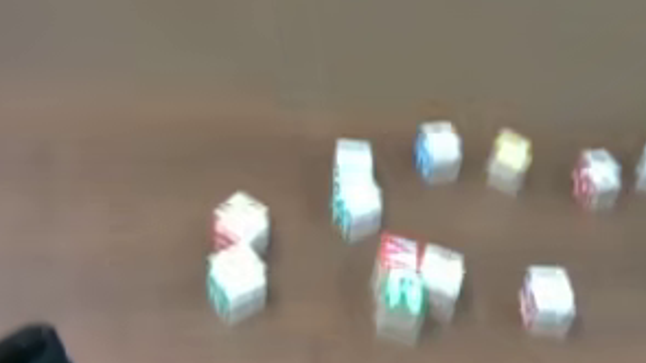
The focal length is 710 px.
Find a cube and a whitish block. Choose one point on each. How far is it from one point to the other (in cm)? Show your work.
Cube: at (544, 296), depth ≈ 52.6 cm
Whitish block: at (233, 263), depth ≈ 48.9 cm
Offset in the image plane ≈ 22.3 cm
Depth offset = 52.6 − 48.9 = 3.7 cm
Total distance = √(offset in the image plane² + depth offset²) = √(22.3² + 3.7²) = 22.6 cm
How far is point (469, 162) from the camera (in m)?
0.676
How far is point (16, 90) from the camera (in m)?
0.626
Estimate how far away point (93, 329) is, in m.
0.460
